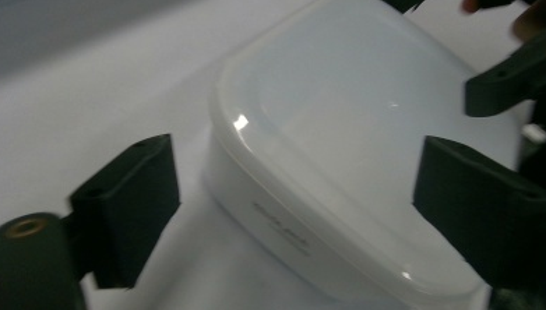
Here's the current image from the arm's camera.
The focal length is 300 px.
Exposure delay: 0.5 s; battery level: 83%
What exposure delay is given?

0.5 s

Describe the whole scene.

A white, rounded container with a smooth, shiny top sits on a pale surface. Dark gripper fingers reach in from the left and right edges, and part of someone's hand shows in the top right corner. The picture is slightly blurry.

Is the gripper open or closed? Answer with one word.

Open

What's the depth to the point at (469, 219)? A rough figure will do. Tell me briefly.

Its depth is about 8 centimetres.

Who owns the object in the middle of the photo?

The photo can't show who owns it.

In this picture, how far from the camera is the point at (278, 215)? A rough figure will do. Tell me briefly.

It's about 11 centimetres away.

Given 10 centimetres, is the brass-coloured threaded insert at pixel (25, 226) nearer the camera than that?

yes

